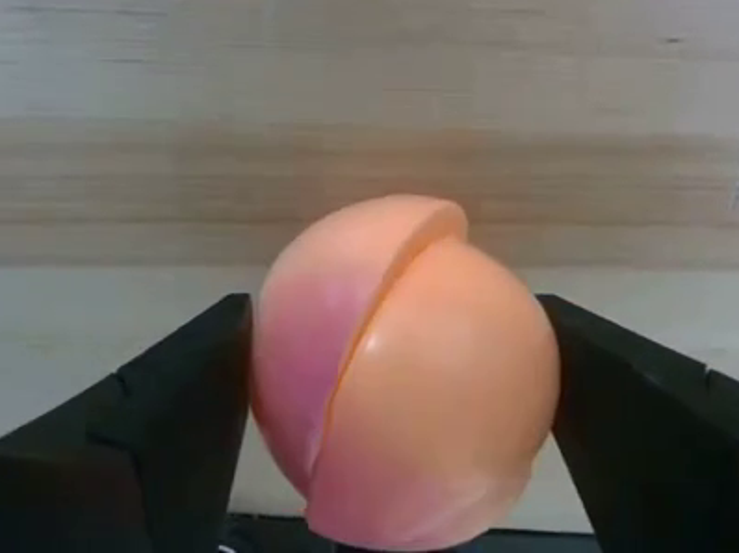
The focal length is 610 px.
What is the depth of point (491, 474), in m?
0.09
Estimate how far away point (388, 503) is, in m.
0.08
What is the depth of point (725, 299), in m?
0.12
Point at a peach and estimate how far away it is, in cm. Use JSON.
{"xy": [403, 372], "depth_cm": 8.3}
